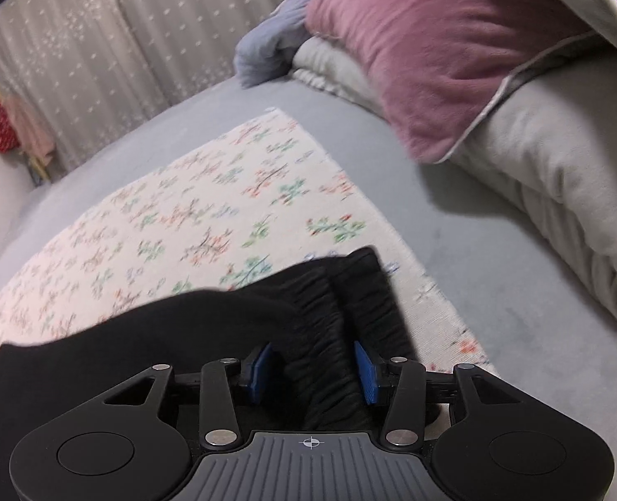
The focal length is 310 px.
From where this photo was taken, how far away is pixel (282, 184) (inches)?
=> About 12.5 in
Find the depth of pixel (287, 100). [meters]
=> About 0.546 m
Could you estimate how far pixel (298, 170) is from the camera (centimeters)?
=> About 32.4 cm
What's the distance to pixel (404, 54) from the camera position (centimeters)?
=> About 16.4 cm
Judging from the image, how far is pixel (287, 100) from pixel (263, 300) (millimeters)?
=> About 499 mm
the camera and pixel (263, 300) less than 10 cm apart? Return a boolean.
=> False
